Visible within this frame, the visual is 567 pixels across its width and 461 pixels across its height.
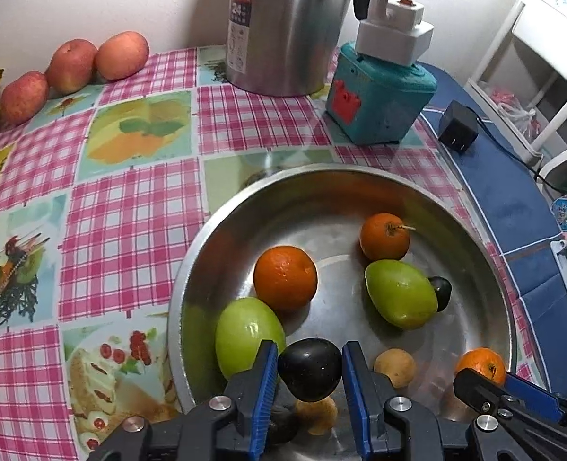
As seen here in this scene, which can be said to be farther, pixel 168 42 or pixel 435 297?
pixel 168 42

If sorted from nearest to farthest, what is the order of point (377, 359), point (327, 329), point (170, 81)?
point (377, 359) < point (327, 329) < point (170, 81)

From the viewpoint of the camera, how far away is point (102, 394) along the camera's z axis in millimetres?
136

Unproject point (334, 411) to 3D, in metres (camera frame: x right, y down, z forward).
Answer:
(0.027, 0.097, 0.134)

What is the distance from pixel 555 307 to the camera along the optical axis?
0.209 m

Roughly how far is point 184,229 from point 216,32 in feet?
1.073

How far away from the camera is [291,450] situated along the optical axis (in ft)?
0.432

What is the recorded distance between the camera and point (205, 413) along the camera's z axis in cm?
6.8

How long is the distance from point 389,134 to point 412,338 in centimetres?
19.2

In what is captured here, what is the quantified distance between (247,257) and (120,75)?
1.020ft

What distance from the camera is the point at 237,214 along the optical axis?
0.586 ft

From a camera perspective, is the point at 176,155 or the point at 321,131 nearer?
the point at 176,155

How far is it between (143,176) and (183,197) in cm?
4.6

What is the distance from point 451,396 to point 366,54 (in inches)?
10.77

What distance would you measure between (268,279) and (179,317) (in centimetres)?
5.2

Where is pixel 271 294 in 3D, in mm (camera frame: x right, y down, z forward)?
(-7, 35, 158)

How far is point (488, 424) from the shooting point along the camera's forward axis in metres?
0.052

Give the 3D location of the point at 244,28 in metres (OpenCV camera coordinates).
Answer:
(-0.043, -0.204, 0.239)

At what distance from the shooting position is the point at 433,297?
0.526 feet

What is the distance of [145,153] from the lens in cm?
23.5

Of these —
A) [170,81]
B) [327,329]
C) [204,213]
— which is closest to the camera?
[327,329]

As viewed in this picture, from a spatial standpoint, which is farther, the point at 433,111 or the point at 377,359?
the point at 433,111

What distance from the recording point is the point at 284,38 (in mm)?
245
